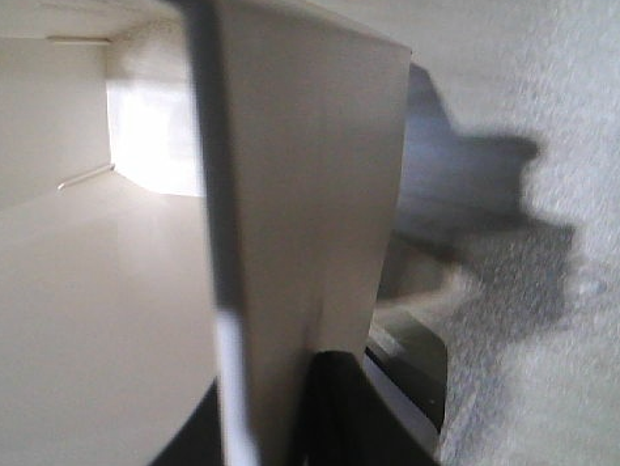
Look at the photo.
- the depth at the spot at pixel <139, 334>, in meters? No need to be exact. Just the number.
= 0.32
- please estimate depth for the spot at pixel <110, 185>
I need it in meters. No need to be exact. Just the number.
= 0.81
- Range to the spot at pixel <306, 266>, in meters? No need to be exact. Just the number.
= 0.11
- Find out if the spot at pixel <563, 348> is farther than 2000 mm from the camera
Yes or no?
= No.
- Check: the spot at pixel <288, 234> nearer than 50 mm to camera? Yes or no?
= No.
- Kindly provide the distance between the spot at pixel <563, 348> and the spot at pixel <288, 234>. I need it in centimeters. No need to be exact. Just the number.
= 66
